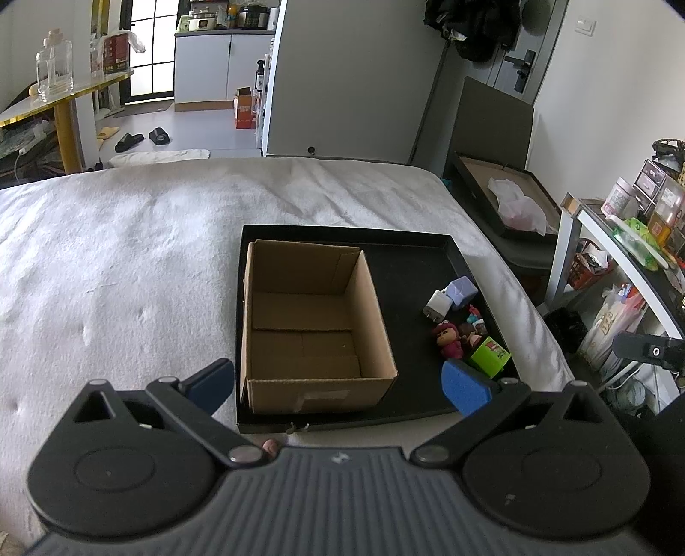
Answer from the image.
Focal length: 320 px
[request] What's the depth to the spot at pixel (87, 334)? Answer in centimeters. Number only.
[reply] 33.0
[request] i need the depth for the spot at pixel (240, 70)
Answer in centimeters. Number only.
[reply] 204.0
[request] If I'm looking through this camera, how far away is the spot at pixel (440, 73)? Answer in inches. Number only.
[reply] 54.7
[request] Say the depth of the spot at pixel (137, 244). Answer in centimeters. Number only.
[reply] 47.0
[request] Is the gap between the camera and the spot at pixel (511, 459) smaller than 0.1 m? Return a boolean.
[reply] True
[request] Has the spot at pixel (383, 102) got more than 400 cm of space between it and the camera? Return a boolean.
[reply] False
